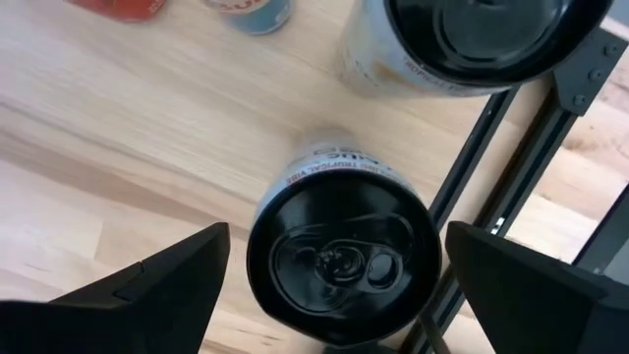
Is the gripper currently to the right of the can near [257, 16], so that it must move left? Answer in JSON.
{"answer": true}
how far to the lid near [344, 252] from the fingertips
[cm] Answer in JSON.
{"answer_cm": 0.9}
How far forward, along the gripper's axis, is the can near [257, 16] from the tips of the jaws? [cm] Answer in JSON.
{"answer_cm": 9.4}
